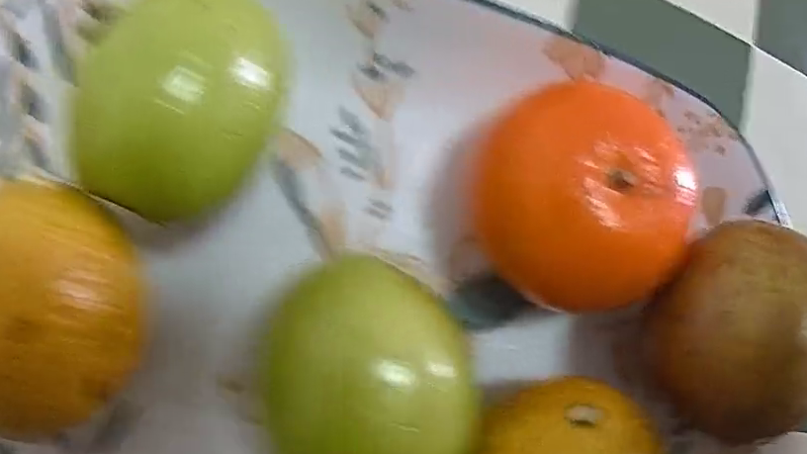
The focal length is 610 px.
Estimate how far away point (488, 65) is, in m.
0.178
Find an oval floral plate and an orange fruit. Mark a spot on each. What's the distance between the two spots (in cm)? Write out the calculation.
Oval floral plate: at (404, 70), depth ≈ 17.5 cm
Orange fruit: at (585, 186), depth ≈ 15.1 cm
Gap in the image plane ≈ 6.6 cm
Depth gap = 17.5 - 15.1 = 2.4 cm
Total distance = √(gap in the image plane² + depth gap²) = √(6.6² + 2.4²) = 7.0 cm
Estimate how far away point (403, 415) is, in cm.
14.2
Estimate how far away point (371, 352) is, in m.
0.140
